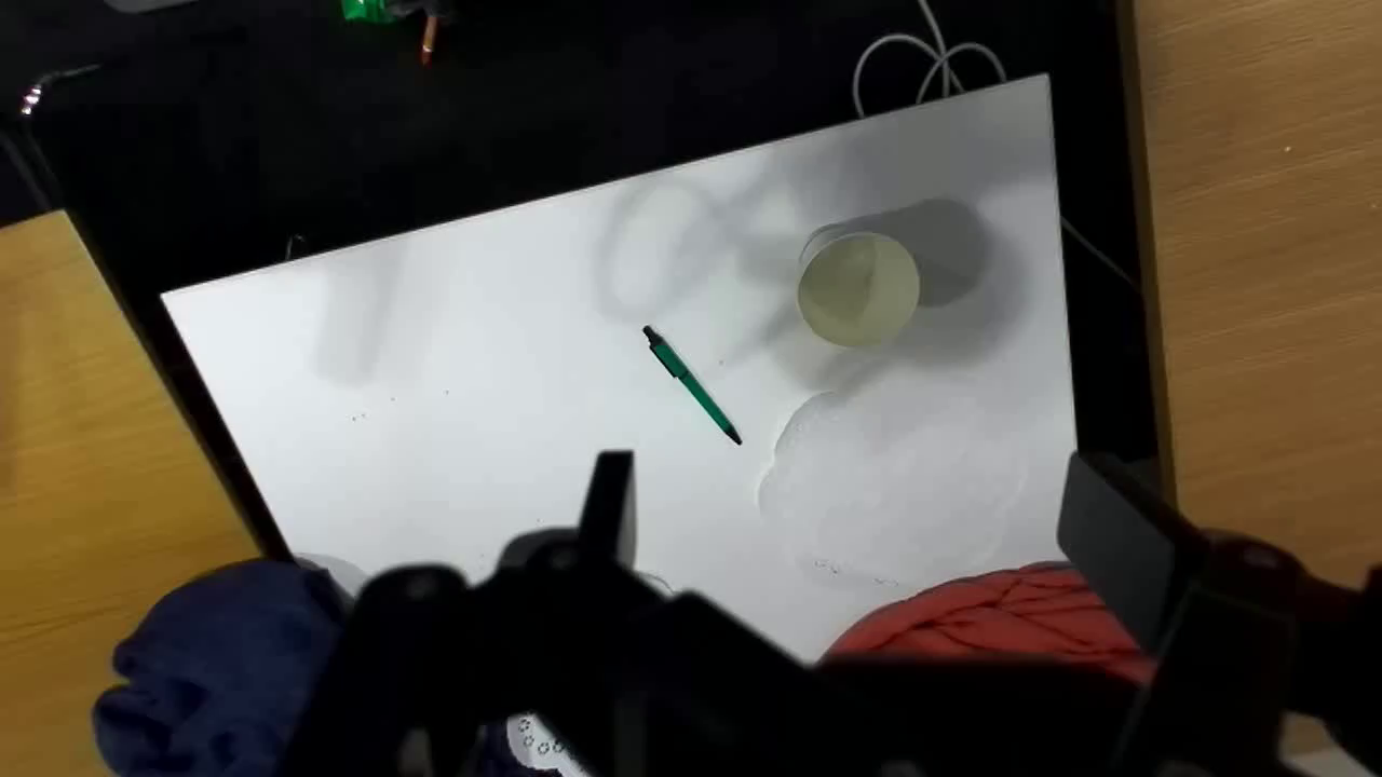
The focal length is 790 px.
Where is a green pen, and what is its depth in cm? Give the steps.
Location: (691, 382)
Edges: (643, 327), (741, 444)
Apparent span = sqrt((741 - 643)^2 + (444 - 327)^2) = 153 px
True span: about 14.4 cm
Depth = focal length * true span / apparent span = 790 * 14.4 / 153 = 74.4 cm
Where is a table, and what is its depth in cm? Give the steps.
Location: (496, 368)
Edges: (277, 527), (1067, 331)
Apparent span = sqrt((1067 - 277)^2 + (527 - 331)^2) = 814 px
True span: about 75.4 cm
Depth = focal length * true span / apparent span = 790 * 75.4 / 814 = 73.2 cm
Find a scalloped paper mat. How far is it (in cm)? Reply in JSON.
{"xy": [897, 487], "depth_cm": 76.3}
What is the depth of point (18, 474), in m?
0.722
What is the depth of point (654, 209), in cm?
64.9
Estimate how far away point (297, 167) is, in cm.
130.3
